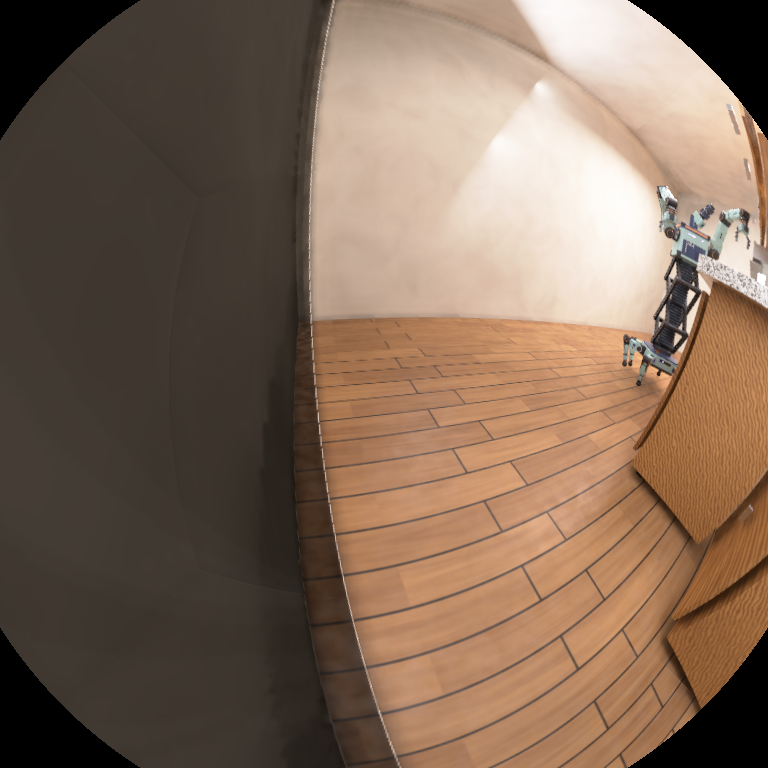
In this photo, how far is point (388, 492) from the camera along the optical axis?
77.2 cm

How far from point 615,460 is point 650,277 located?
4.316 m

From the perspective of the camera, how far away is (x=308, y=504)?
711mm

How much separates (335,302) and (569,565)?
202.2cm

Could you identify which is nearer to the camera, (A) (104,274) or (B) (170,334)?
(A) (104,274)

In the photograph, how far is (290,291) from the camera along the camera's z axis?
1244 millimetres

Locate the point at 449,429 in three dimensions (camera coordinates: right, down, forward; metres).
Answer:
(0.254, 0.177, 1.034)

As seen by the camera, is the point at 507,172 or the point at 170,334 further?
the point at 507,172

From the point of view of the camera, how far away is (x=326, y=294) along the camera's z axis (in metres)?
1.910

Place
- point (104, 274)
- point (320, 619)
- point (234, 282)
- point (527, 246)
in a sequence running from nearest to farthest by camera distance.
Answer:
point (104, 274) < point (234, 282) < point (320, 619) < point (527, 246)

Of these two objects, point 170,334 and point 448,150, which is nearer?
point 170,334

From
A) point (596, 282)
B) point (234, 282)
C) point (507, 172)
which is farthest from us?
point (596, 282)

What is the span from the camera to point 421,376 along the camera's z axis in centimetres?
137.0

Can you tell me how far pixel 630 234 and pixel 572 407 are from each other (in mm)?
3285

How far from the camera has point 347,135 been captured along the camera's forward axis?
4.278 feet

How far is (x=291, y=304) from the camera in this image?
1298mm

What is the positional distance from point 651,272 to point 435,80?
4.259m

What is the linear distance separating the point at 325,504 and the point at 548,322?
9.457ft

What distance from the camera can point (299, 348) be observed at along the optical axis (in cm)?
157.0

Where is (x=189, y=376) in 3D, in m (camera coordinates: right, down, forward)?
(-0.148, -0.006, 0.172)

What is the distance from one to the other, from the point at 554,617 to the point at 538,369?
143.5 centimetres

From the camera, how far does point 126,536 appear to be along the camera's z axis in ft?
0.229

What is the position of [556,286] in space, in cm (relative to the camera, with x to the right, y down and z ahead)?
(181.8, -102.8, 236.8)
